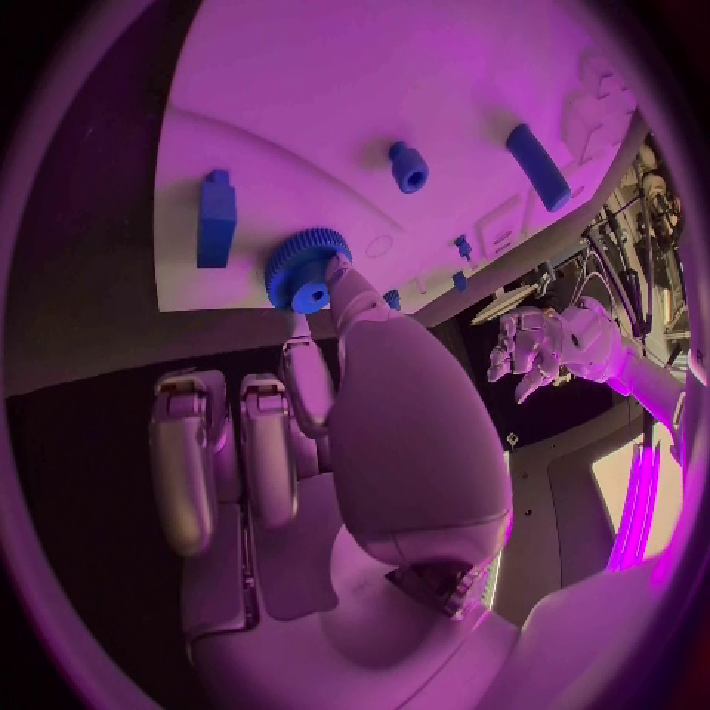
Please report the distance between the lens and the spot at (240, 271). That's 113 mm.
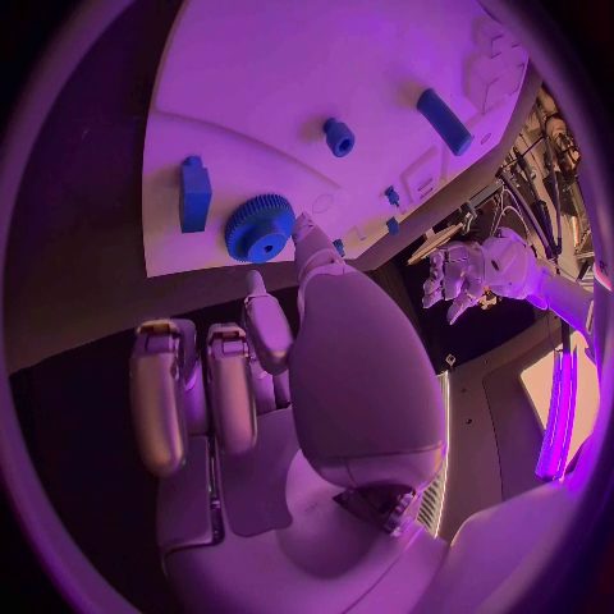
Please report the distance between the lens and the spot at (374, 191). That's 170 mm.
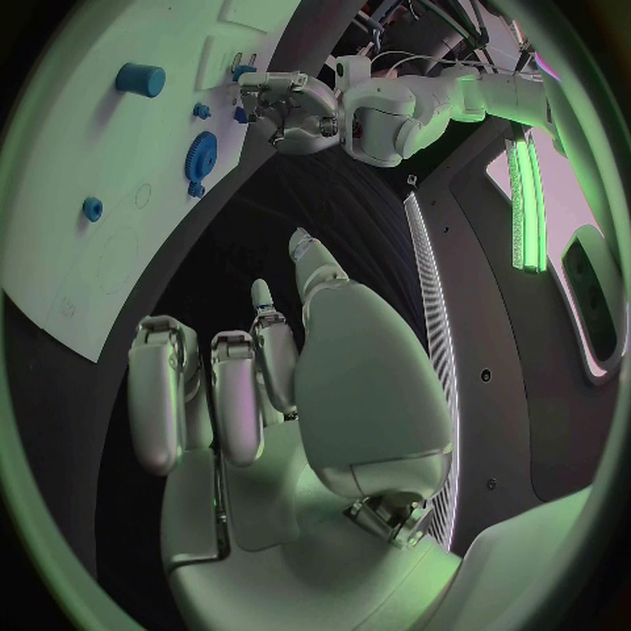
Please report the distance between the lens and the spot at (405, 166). That's 2378 mm.
